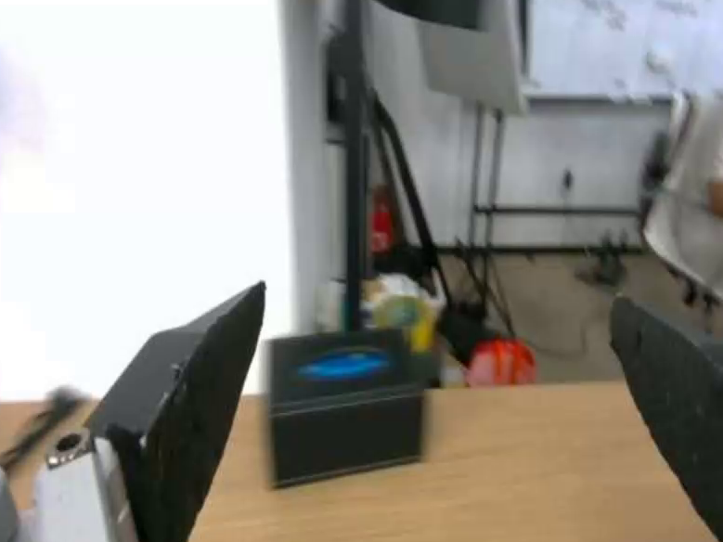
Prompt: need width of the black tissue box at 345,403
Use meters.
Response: approx. 0.193 m

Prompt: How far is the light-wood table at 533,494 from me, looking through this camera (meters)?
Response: approx. 0.583 m

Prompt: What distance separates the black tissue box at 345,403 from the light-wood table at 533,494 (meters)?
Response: approx. 0.259 m

